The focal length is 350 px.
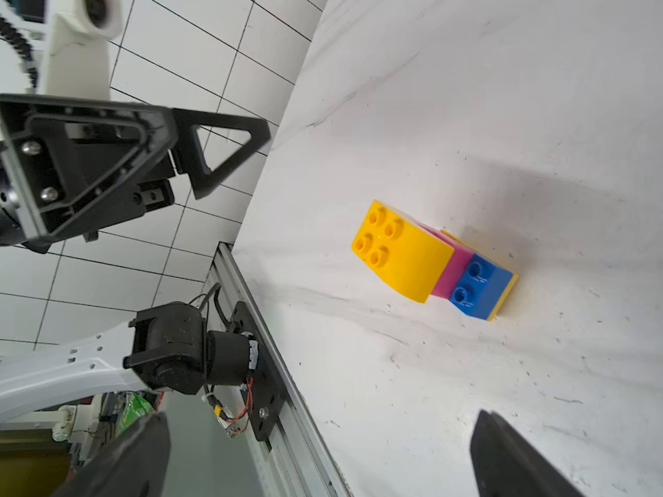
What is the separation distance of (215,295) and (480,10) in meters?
0.58

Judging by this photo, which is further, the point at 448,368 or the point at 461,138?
the point at 461,138

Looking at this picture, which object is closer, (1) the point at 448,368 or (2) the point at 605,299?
(2) the point at 605,299

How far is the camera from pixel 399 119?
0.36m

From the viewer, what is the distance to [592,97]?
0.21 meters

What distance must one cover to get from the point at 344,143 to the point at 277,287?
0.20 metres

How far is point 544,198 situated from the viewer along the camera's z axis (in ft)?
0.74

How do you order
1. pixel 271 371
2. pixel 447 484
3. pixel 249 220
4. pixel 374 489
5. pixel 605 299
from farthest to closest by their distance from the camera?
pixel 249 220 → pixel 271 371 → pixel 374 489 → pixel 447 484 → pixel 605 299

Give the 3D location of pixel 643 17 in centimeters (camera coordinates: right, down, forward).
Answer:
(17.6, -12.2, 20.0)

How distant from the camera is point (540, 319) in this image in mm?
214

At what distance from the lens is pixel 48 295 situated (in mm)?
626

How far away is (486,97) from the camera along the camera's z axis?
27.6cm

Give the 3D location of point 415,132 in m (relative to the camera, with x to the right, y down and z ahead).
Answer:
(0.079, -0.103, 0.333)

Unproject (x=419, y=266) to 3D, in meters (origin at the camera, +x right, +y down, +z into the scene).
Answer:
(0.046, 0.009, 0.188)

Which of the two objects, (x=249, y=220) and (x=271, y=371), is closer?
(x=271, y=371)

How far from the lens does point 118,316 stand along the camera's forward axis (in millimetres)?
693

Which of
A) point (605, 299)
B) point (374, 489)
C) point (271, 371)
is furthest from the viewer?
point (271, 371)

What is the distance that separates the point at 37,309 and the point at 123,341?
36.8cm

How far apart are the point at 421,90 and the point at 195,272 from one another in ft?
1.89

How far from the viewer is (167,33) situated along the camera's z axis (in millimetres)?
560

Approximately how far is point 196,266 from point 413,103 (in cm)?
55.5

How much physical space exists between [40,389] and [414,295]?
16.32 inches

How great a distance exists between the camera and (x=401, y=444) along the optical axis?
276mm
